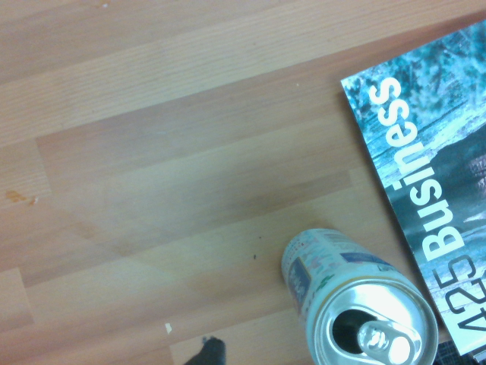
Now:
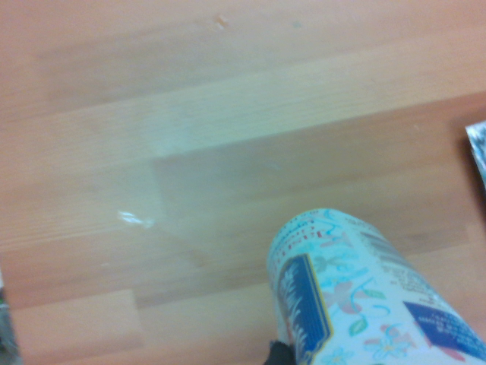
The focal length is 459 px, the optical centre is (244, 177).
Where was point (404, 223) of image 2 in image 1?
[292, 176]
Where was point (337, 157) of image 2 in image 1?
[221, 118]
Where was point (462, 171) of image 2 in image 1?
[342, 120]
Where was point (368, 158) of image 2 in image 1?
[251, 116]
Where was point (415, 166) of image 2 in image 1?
[297, 120]
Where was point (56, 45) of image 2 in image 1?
out of view
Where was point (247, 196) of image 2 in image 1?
[136, 164]
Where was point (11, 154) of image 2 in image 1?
out of view
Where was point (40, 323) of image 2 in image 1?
out of view
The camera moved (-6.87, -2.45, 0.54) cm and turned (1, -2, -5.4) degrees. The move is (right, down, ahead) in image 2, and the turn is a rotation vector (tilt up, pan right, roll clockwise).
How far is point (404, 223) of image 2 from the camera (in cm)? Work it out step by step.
In image 1: (292, 176)
Lens distortion: small
Without the rotation = (292, 176) rotated by (-1, 2, 5.4) degrees = (308, 189)
Shift in x = 308 - 404 = -96 px
Pixels from centre = 308 - 244 = 64 px
Depth = (focal length * move right - pixels from centre * move ahead) / shift = (459 * (-6.87) - 64 * 0.54) / (-96) = (-3153.33 - 34.56) / (-96) = -3187.89 / (-96) = 33.2 cm
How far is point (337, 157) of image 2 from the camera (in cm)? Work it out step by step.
In image 1: (221, 118)
Lens distortion: small
Without the rotation = (221, 118) rotated by (-1, 2, 5.4) degrees = (242, 125)
Shift in x = 242 - 337 = -95 px
Pixels from centre = 242 - 244 = -2 px
Depth = (focal length * move right - pixels from centre * move ahead) / shift = (459 * (-6.87) - (-2) * 0.54) / (-95) = (-3153.33 - (-1.08)) / (-95) = -3152.25 / (-95) = 33.2 cm
